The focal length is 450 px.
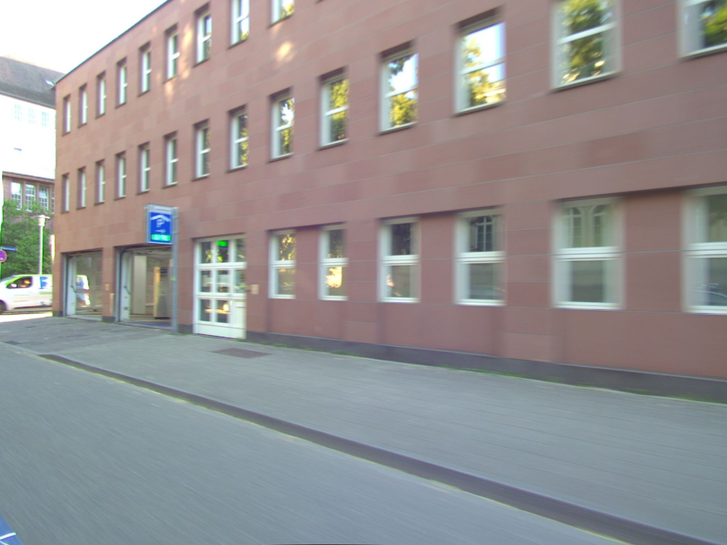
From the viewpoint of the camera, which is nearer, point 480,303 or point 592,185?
point 592,185

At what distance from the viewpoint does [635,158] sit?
20.0ft

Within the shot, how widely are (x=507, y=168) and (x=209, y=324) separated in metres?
8.17

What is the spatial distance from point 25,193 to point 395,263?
37865 millimetres

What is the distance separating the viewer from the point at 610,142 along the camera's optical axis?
6.23 meters

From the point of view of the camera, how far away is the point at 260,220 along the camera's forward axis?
33.4 feet

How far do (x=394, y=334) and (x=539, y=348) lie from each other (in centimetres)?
247

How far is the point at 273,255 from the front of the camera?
1017 cm

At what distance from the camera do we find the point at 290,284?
1029 centimetres

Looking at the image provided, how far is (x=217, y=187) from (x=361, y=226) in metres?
4.58

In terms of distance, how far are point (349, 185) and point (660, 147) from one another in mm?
4858

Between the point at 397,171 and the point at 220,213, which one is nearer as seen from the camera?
the point at 397,171

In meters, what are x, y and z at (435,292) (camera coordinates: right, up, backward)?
(1.19, -0.33, -7.74)

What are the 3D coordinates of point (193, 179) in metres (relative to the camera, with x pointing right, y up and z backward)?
(-4.53, 2.42, -11.77)

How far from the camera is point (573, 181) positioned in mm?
6446

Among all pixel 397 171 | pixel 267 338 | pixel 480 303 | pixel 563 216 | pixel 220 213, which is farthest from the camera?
pixel 220 213

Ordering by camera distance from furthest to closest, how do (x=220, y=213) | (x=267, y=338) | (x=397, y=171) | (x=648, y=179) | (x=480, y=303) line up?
(x=220, y=213)
(x=267, y=338)
(x=397, y=171)
(x=480, y=303)
(x=648, y=179)

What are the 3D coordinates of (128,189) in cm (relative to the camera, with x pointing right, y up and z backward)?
(-744, 257, -1383)

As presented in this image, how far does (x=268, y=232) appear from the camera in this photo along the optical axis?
33.1 ft

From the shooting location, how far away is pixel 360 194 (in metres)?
8.52

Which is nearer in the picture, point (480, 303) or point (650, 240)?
point (650, 240)

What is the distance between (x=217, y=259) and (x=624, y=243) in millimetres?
8923

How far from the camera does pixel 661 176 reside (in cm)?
590
